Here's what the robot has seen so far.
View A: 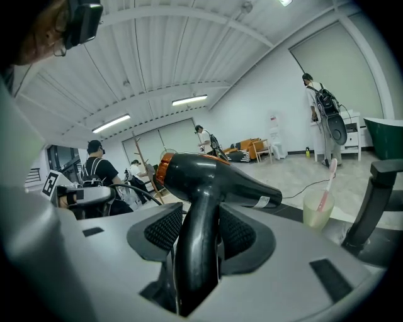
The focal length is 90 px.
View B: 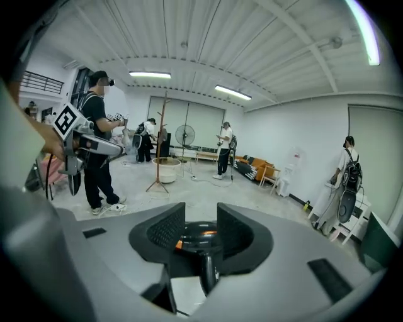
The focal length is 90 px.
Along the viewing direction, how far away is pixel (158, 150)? I'd estimate 1.6 meters.
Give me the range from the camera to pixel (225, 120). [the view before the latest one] I'd say 4.0 meters.
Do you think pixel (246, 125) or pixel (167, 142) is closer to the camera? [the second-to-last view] Pixel (246, 125) is nearer.
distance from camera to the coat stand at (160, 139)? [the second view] The depth is 1.5 meters.
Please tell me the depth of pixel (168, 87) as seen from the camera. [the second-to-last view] It's roughly 2.1 meters from the lens.
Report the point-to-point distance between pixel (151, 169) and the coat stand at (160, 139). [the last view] About 1.3 meters.
